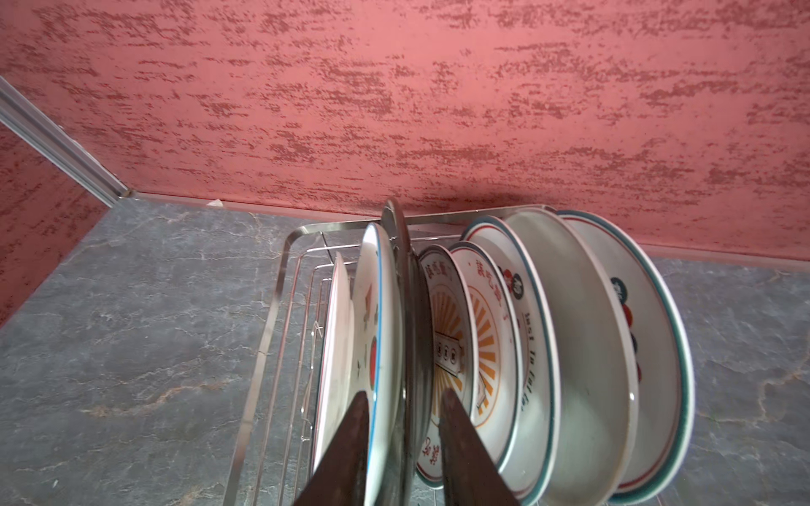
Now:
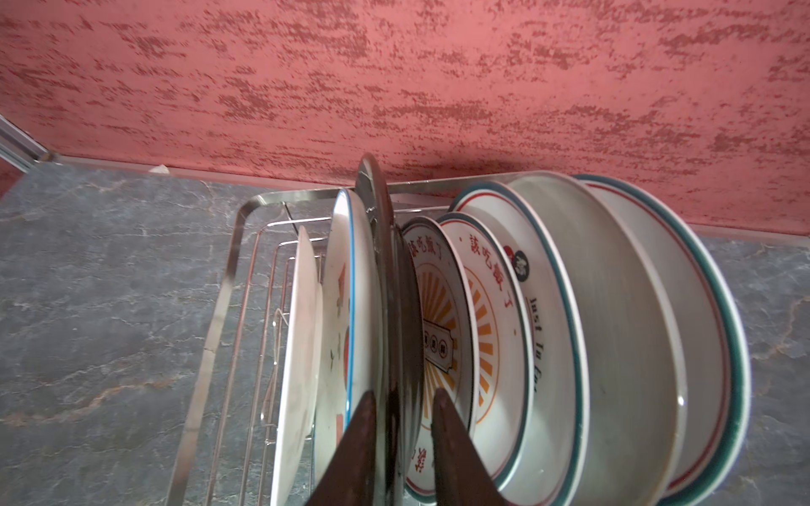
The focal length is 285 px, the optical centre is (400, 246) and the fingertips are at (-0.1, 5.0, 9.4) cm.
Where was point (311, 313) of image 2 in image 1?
[346, 324]
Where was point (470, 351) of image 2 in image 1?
[471, 356]
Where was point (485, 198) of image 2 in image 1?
[488, 229]
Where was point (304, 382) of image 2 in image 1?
[340, 379]
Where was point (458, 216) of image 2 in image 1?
[466, 244]
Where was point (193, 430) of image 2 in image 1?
[248, 423]
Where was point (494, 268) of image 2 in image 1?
[495, 288]
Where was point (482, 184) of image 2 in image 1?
[485, 219]
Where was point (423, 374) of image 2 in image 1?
[433, 376]
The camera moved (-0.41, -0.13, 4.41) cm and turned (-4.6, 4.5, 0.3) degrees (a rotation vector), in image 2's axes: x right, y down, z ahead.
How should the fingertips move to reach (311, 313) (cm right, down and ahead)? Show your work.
Same point in image 1: (346, 324)
Lens distortion: small
Corrected for the turn = (346, 324) rotated by (4.6, -4.5, -0.3) degrees = (324, 301)
Shift in x = 324 - 311 = 13 px
Pixels from centre = 324 - 400 = -76 px
Depth = (focal length · move right - pixels from centre · move ahead) / shift = (285 · (-0.41) - (-76) · 4.41) / 13 = (-116.85 - (-335.16)) / 13 = 218.31 / 13 = 16.8 cm
Right of the camera ≈ -5.2 cm
Down from the camera ≈ 3.7 cm
From the fingertips = (right, down, depth) - fingertips = (-5.2, 3.7, 16.8) - (-0.1, 5.0, 9.4) = (-5.1, -1.3, 7.4) cm
Would closing now pinch that exact spot? no
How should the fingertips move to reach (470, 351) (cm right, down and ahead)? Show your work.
Same point in image 1: (471, 356)
Lens distortion: small, but non-square pixels can throw off triangulation
Estimated depth ≈ 14.3 cm
Right of the camera ≈ 3.5 cm
Down from the camera ≈ 5.0 cm
From the fingertips = (right, down, depth) - fingertips = (3.5, 5.0, 14.3) - (-0.1, 5.0, 9.4) = (3.6, 0.0, 4.9) cm
Would closing now pinch that exact spot? no
